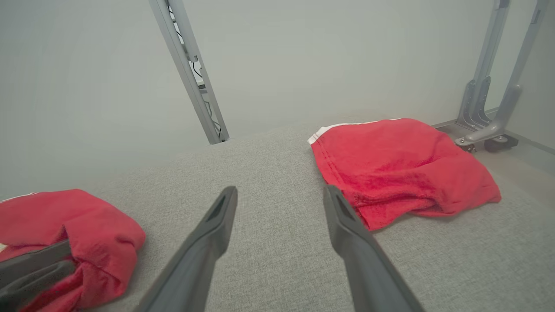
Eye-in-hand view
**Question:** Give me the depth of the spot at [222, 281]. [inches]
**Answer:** 7.2 inches

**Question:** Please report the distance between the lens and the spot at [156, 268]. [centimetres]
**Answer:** 20.0 centimetres

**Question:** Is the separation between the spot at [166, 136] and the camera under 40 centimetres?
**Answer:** no

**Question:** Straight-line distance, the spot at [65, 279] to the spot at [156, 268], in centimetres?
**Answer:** 6.6 centimetres

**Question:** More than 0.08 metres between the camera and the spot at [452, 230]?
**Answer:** yes

